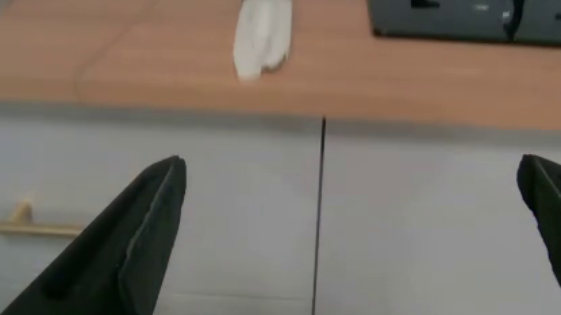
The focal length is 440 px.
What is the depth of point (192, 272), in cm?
43.8
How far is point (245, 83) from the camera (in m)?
0.286
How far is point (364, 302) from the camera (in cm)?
47.2
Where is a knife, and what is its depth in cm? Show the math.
Location: (262, 20)
Endpoints: (239, 13), (291, 20)
Span in pixels = √((291 - 239)² + (20 - 13)²) = 52 px
Actual span ≈ 3.8 cm
Depth = focal length · actual span / span in pixels = 440 · 3.8 / 52 = 32.2 cm
